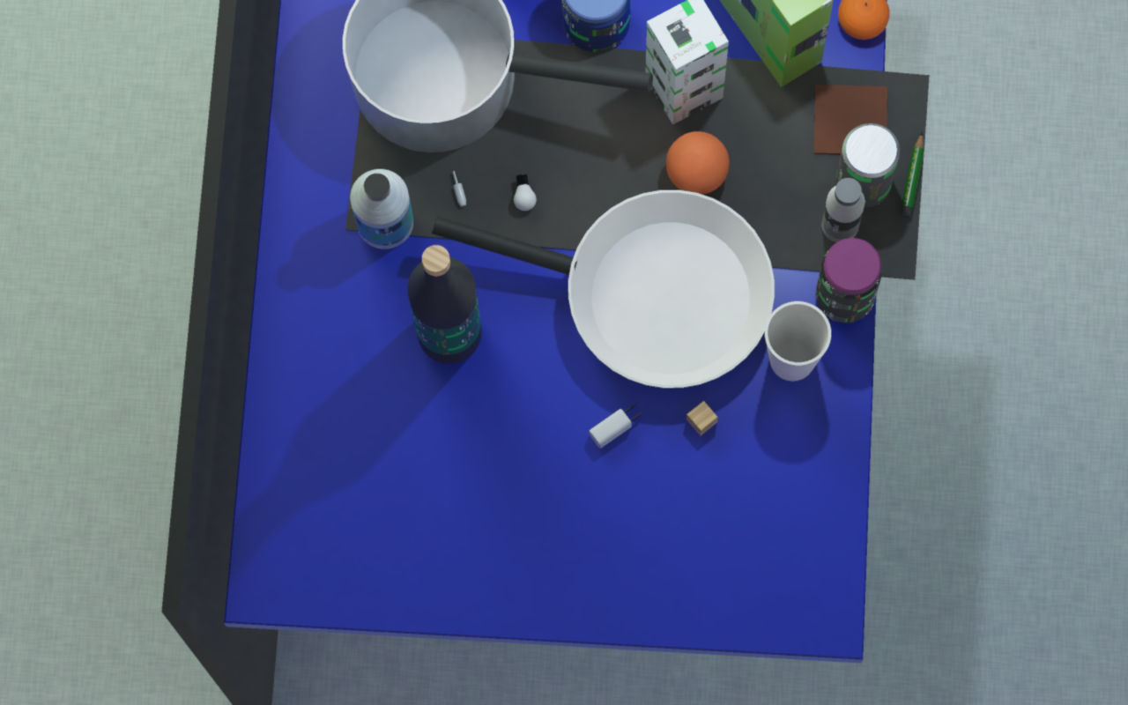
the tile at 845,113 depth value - 12.4 ft.
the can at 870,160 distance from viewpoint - 11.9 ft.
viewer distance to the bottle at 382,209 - 11.9 ft.
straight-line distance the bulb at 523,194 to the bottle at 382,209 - 0.6 ft.
